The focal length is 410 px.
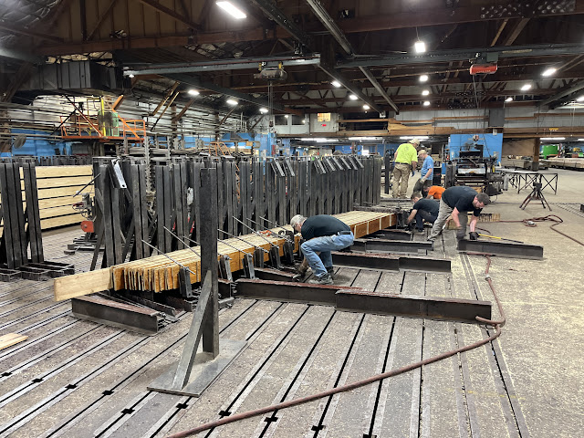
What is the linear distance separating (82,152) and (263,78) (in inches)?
330

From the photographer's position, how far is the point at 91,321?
4.39m

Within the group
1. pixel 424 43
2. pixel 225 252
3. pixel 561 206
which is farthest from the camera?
pixel 561 206

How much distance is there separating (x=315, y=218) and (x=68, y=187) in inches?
279

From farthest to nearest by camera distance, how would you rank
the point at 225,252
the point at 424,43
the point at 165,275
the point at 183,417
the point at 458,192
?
the point at 424,43, the point at 458,192, the point at 225,252, the point at 165,275, the point at 183,417

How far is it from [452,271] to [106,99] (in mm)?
15146

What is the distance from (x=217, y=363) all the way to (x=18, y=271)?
4.24 meters

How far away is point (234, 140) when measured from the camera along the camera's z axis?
1942cm

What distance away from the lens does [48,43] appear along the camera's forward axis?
1035cm

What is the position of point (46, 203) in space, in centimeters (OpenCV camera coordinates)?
(-563, -37, 934)

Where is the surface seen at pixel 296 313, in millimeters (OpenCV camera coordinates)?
(46, 1069, 4617)

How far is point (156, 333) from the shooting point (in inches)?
159

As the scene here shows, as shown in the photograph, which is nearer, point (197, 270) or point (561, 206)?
point (197, 270)

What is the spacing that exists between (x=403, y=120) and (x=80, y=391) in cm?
2368

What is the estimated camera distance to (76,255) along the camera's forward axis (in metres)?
7.41

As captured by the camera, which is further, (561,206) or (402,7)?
(561,206)

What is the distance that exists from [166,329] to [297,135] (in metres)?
23.7

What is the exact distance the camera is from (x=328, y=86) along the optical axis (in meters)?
16.6

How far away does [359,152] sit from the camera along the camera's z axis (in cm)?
1938

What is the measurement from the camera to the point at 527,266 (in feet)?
21.4

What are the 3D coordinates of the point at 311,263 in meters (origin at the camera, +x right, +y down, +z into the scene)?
(0.27, 0.61, 5.59)

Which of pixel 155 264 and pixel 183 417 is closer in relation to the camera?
pixel 183 417

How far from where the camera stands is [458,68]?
44.7 ft
